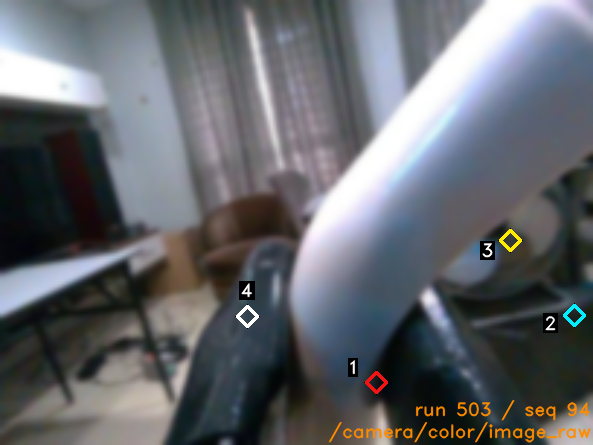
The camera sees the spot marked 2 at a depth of 37.9 inches.
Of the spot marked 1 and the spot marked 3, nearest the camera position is the spot marked 1.
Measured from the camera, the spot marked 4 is 2.4 inches away.
